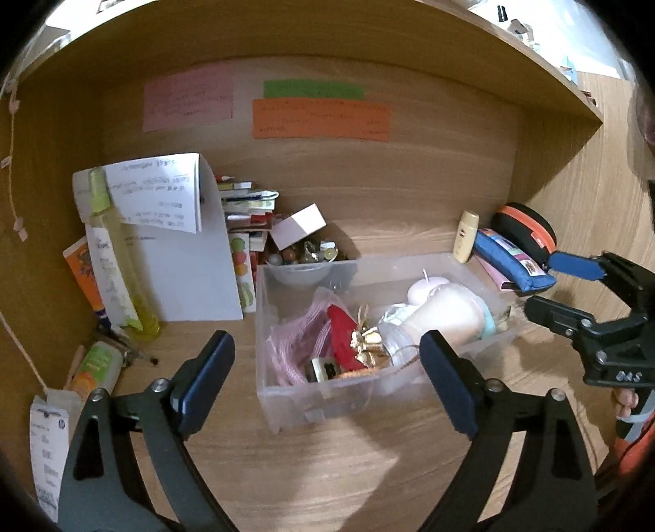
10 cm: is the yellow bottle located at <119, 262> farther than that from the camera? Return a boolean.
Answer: True
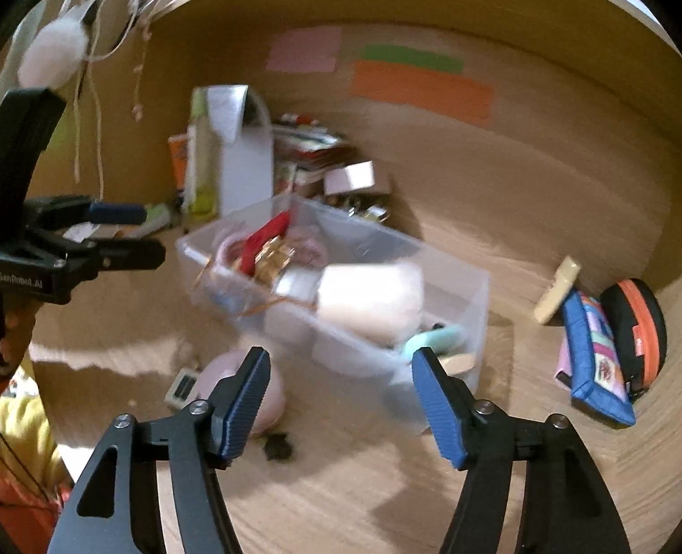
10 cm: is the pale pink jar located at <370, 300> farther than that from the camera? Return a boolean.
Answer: True
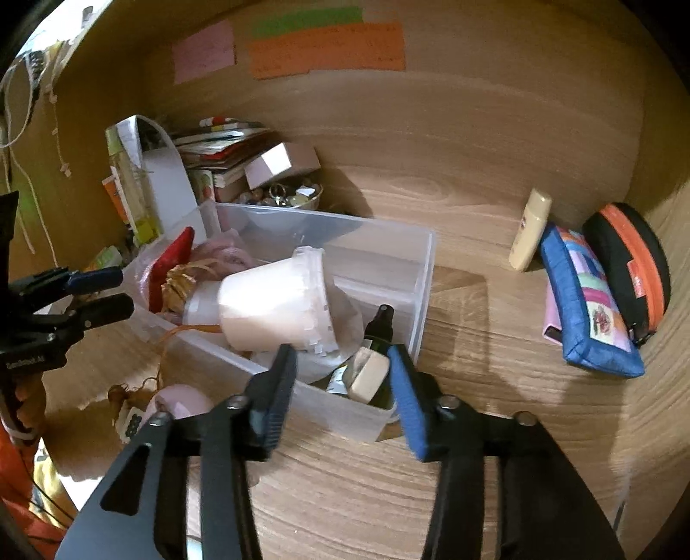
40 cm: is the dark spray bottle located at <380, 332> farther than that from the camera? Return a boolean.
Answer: False
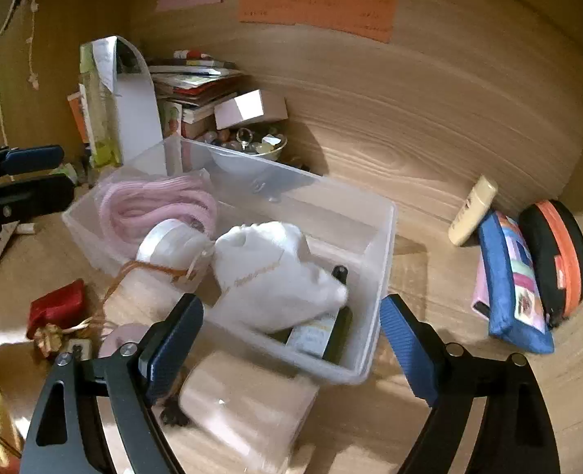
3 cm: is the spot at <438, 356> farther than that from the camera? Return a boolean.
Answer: True
